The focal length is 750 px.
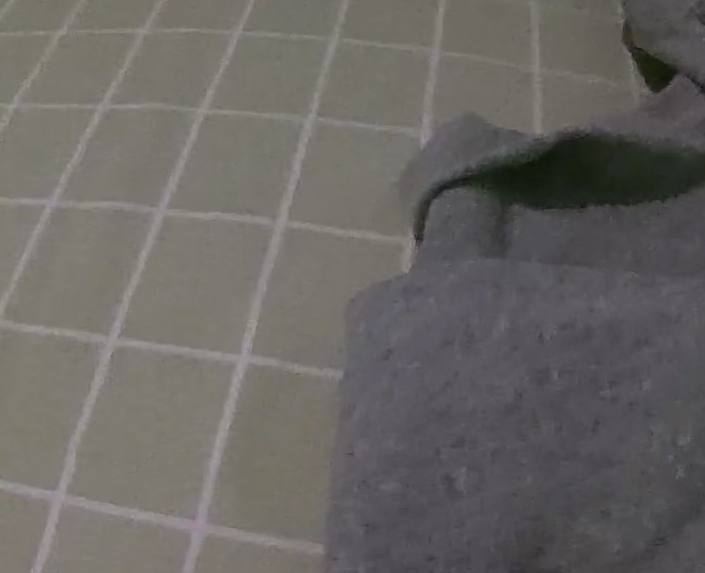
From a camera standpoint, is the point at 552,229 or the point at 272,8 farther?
the point at 272,8

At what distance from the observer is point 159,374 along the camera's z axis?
19.5 cm

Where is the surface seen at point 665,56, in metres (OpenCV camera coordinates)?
(0.108, -0.081, 0.230)

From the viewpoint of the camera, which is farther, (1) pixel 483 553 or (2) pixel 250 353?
(2) pixel 250 353

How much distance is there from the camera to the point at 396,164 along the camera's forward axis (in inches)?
9.49

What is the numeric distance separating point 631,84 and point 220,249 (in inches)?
6.86

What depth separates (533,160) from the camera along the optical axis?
0.192 m

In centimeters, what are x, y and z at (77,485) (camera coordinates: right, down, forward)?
(-7.1, 5.0, 17.6)

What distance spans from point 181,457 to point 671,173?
155mm

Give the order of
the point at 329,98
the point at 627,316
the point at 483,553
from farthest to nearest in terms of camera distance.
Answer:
the point at 329,98 > the point at 627,316 > the point at 483,553

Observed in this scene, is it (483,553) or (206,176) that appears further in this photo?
(206,176)

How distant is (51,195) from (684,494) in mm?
211

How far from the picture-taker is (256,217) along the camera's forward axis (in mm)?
227

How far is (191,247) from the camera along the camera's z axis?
0.220 meters

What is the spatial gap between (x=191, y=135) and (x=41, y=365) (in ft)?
0.317

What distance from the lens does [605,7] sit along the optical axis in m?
0.304

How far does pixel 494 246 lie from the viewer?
188 millimetres

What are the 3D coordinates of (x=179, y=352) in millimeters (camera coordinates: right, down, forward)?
(-48, 18, 199)

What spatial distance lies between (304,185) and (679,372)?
0.127 metres

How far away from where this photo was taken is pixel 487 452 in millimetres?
163

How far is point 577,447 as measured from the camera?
163mm

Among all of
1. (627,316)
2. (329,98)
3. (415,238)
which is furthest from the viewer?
(329,98)

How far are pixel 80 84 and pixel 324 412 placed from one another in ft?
0.550
